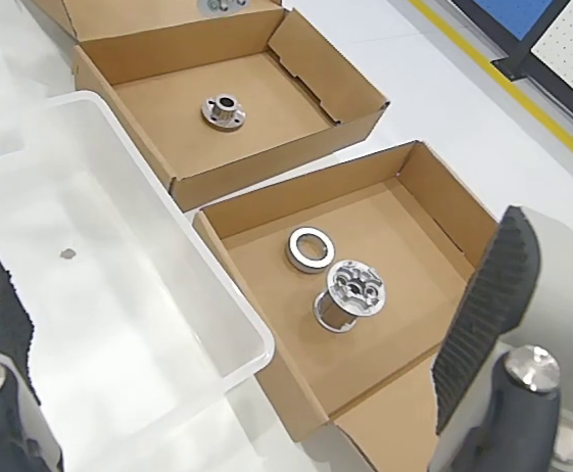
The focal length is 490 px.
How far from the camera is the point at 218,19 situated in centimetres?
60.7

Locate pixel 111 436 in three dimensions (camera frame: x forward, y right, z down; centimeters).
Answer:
(37.4, -13.0, 15.1)

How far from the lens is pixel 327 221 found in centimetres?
54.4

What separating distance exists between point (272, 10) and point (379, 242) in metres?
0.351

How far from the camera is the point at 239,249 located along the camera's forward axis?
49.8cm

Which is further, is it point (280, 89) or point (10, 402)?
point (280, 89)

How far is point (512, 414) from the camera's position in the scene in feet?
0.253

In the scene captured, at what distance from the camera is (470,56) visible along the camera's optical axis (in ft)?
5.713

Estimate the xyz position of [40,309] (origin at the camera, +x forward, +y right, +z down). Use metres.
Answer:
(0.407, -0.204, 0.064)

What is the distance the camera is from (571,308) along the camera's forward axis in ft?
0.278

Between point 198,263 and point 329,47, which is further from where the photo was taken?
point 329,47

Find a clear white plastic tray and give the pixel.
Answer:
[232, 358]

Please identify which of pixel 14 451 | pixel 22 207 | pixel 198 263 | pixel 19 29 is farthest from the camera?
pixel 19 29

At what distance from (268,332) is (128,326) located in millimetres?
144

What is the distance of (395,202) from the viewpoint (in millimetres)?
587

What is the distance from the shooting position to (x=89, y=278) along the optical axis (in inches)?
16.95

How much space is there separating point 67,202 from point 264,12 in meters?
0.369

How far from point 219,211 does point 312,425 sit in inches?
8.07
